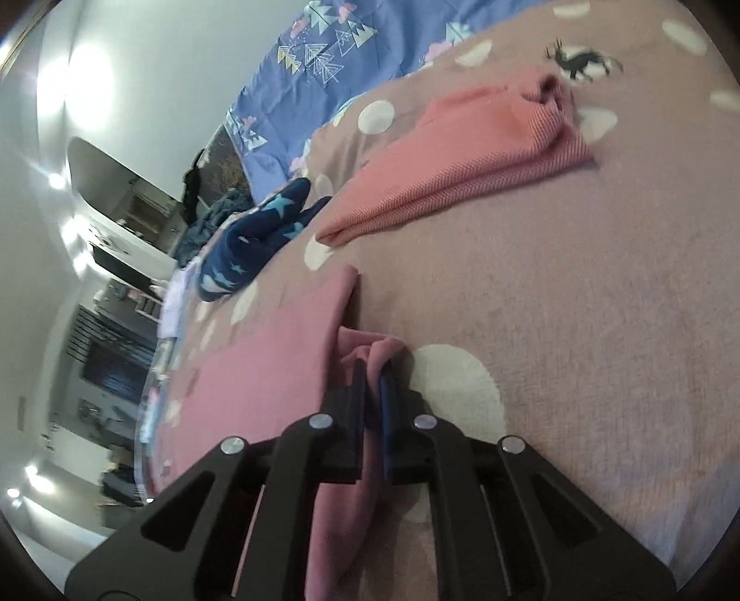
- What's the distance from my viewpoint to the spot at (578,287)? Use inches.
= 3
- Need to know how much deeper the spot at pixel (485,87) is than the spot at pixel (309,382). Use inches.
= 4
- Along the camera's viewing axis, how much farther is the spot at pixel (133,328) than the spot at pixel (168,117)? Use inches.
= 86
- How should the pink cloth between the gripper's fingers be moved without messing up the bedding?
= Grip it gently and lift it straight up before moving it, so it doesn't drag the sheet beneath.
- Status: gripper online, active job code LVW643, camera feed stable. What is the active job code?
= LVW643
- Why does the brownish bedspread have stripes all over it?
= It doesn't have stripes; it has pale polka dots.
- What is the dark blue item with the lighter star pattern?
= A bunched-up piece of fabric
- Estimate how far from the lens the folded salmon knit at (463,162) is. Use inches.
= 5
